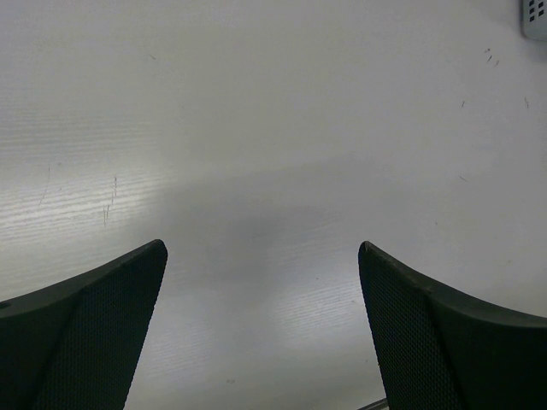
- Point to the table, then give the depth in m.
- (273, 128), 0.352 m
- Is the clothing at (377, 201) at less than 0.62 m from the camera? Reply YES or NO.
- The camera can't see the clothing from here.
- Is the separation between point (420, 118) and the camera under 0.3 m? Reply YES or NO.
- NO
